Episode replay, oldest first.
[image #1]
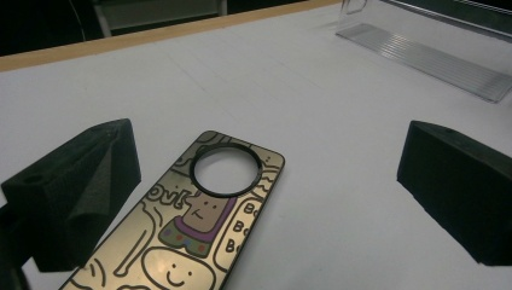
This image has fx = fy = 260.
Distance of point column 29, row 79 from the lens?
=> 12.2 inches from the camera.
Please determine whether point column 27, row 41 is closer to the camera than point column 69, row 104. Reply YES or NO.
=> NO
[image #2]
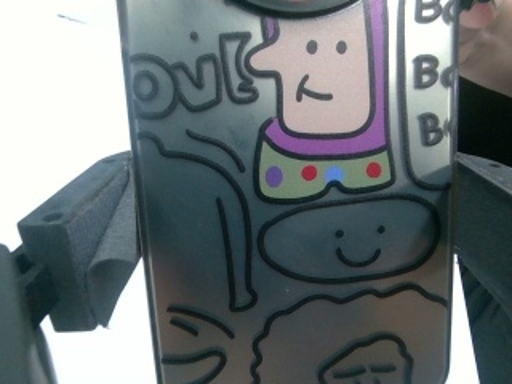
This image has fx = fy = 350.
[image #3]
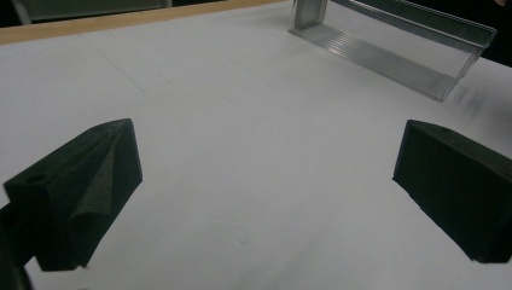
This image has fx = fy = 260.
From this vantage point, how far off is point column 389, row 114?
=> Maybe 15.7 inches.
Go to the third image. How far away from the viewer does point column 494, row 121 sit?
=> About 16.7 inches.
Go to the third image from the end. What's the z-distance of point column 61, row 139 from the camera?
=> Point column 61, row 139 sits about 10.0 inches away.
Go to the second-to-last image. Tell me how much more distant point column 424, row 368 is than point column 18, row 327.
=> It's 1.5 inches deeper.
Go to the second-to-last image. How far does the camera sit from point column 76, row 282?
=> 2.6 inches, roughly.
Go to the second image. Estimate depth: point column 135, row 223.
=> Depth: 3.2 inches.
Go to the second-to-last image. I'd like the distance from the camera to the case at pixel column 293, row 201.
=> Roughly 3.1 inches.
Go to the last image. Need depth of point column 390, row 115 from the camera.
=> Point column 390, row 115 sits about 15.7 inches away.
